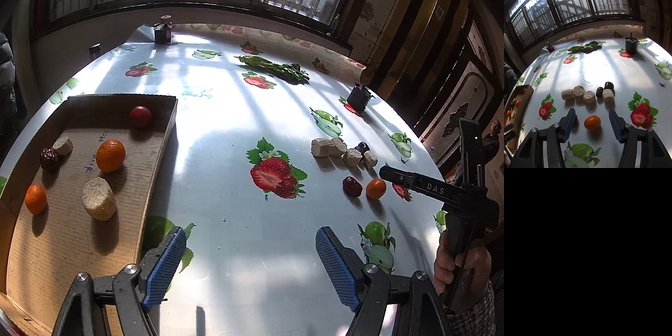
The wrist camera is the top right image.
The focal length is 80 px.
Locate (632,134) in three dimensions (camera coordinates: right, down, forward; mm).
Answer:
(42, 48, 56)

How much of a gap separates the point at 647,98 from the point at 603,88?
0.379 feet

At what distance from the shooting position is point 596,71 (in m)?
0.26

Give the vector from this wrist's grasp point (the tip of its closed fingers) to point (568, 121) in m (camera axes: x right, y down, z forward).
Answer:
(-0.031, 0.000, -0.041)

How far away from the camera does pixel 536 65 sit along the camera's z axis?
50.9cm

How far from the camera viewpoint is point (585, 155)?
0.11 meters

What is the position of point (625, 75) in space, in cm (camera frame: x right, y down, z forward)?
(11.1, -2.7, 21.7)

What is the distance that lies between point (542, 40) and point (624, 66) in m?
1.57

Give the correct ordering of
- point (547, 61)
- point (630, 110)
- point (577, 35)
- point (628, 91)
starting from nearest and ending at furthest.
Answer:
point (630, 110) < point (628, 91) < point (547, 61) < point (577, 35)

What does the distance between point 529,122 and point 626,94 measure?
1.035 ft

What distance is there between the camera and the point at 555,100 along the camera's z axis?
225 millimetres

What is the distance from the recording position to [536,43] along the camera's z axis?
49.03 inches

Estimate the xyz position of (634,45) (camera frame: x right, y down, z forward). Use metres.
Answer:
(0.186, -0.163, 0.254)

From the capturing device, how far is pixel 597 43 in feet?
1.30

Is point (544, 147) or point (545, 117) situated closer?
point (544, 147)

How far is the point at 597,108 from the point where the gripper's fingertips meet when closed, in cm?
5.2

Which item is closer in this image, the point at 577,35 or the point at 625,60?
the point at 625,60

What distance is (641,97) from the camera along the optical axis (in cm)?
15.8

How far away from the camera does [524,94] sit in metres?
0.24

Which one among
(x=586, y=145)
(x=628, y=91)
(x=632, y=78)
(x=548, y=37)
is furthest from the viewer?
(x=548, y=37)

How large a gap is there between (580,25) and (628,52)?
103.3 cm

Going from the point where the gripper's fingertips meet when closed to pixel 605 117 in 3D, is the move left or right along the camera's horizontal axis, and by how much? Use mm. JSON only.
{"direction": "right", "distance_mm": 31}

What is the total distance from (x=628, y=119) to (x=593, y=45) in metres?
0.36

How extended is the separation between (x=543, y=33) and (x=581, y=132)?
180.6 centimetres

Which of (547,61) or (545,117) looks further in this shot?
(547,61)

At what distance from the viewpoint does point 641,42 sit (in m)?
0.34

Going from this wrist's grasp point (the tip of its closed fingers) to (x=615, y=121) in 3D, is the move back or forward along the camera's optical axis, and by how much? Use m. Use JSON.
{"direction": "back", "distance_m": 0.043}
